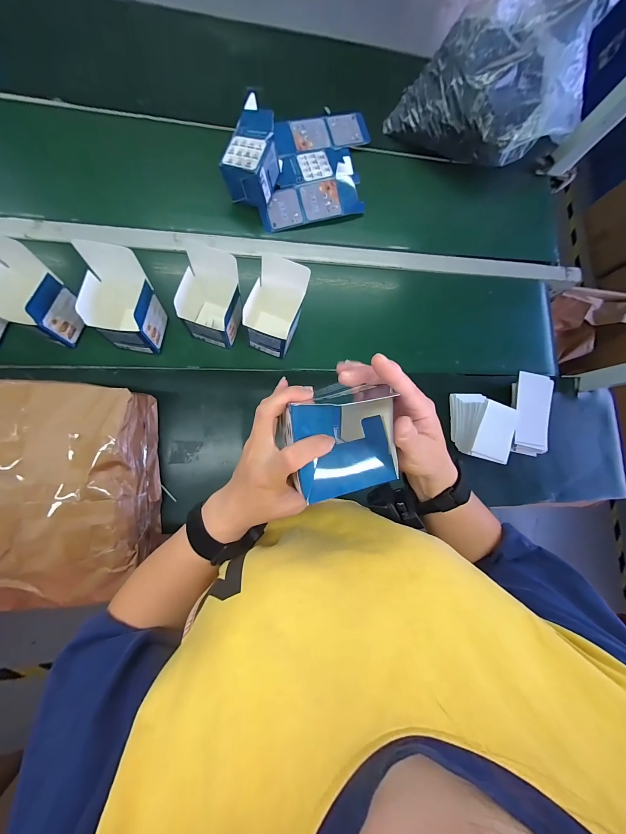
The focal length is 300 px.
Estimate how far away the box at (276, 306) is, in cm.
55.8
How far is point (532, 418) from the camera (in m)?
0.636
